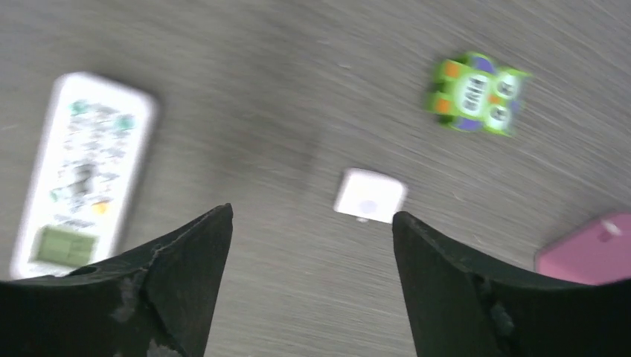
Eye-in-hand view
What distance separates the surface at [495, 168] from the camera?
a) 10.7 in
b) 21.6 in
a
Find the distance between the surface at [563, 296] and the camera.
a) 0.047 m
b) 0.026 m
a
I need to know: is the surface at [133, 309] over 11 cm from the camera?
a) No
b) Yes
a
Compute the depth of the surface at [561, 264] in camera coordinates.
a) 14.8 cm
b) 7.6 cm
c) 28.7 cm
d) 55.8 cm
c
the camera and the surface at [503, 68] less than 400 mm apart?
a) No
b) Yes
b
